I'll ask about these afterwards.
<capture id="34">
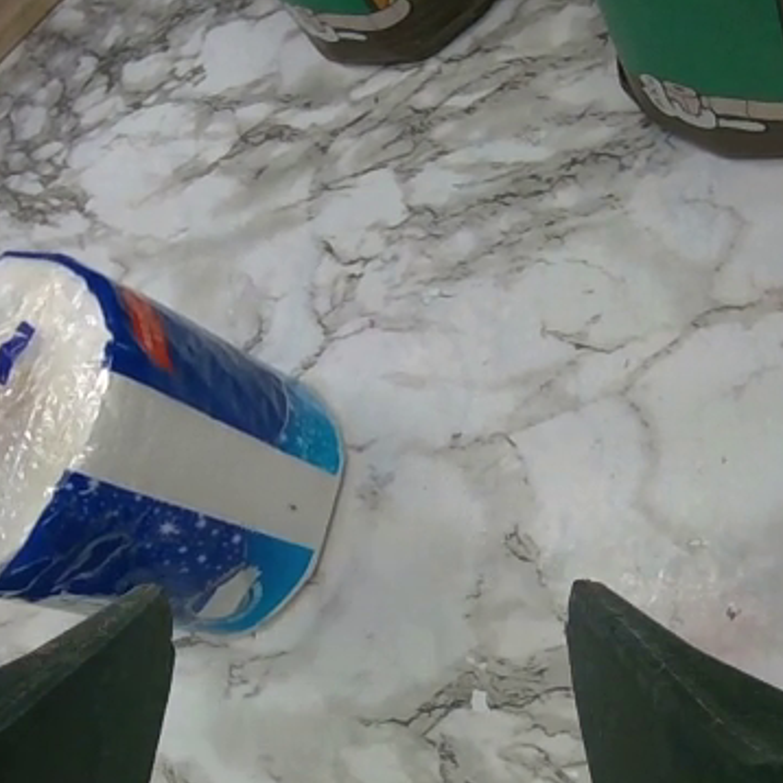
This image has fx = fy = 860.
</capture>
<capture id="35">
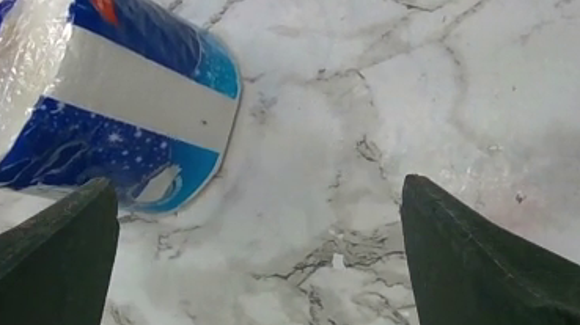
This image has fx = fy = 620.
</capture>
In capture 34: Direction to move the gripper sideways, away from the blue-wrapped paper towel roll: right.
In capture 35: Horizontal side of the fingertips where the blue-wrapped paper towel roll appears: left
